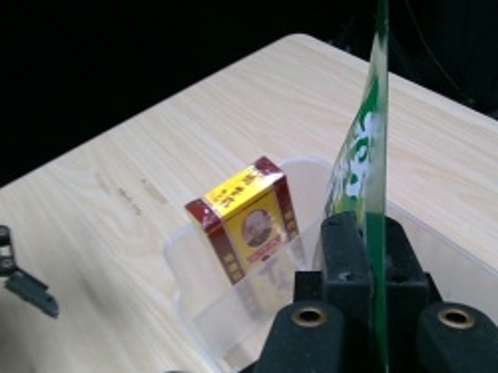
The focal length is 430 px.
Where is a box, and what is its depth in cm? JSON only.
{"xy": [242, 214], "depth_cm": 25.4}
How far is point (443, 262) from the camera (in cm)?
27.0
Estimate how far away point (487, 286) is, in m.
0.252
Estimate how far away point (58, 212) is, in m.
0.447
